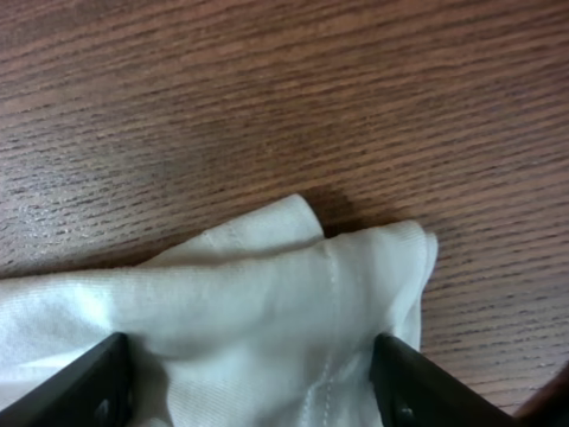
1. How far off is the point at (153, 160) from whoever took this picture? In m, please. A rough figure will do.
0.10 meters.
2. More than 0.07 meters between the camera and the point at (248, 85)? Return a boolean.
True
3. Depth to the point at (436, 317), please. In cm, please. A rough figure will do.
10 centimeters.
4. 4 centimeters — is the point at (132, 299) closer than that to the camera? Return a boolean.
False
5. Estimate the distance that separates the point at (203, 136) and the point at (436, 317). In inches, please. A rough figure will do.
3 inches.
